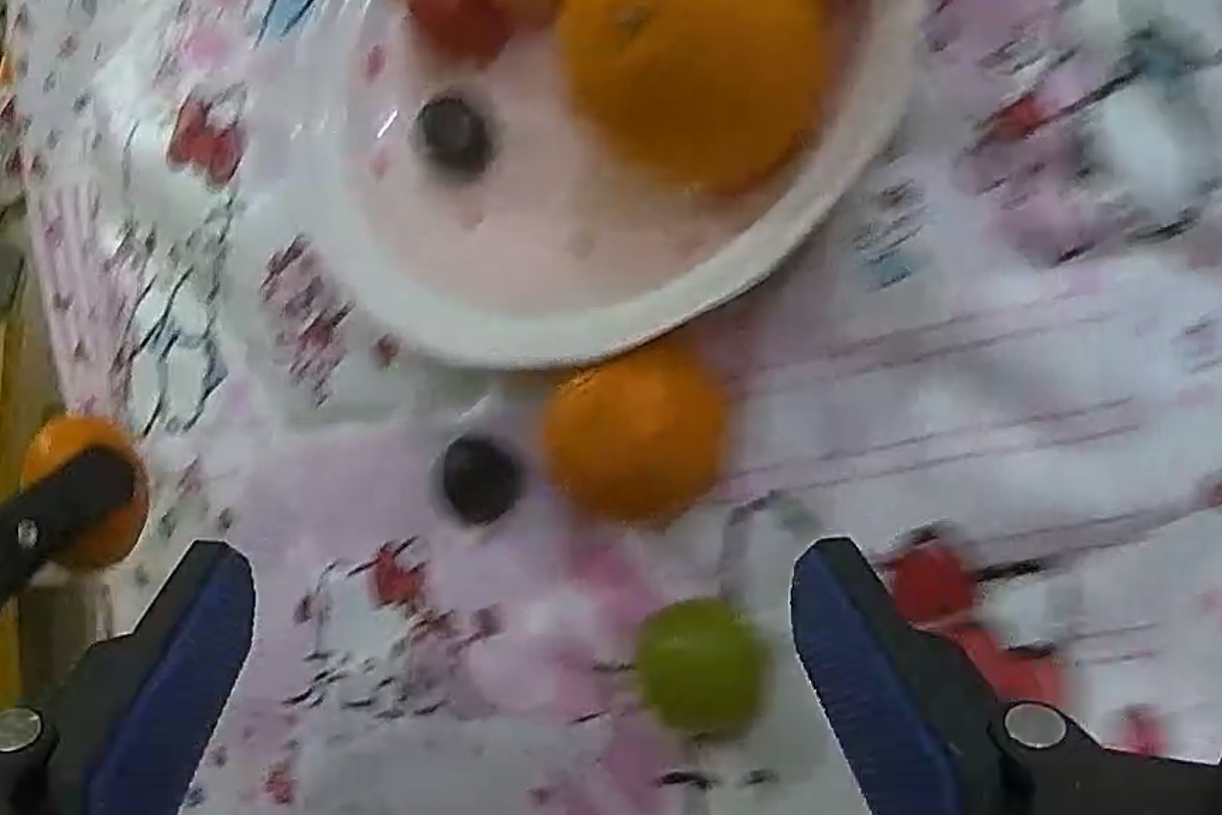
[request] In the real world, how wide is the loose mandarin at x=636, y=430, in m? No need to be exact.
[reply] 0.04 m
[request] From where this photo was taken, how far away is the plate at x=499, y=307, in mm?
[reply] 231 mm
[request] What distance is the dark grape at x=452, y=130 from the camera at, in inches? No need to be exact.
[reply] 10 in
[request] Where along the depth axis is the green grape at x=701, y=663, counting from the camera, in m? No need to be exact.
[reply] 0.17 m
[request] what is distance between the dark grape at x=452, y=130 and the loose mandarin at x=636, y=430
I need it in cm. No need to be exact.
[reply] 11 cm
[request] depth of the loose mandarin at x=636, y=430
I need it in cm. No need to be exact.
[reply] 19 cm
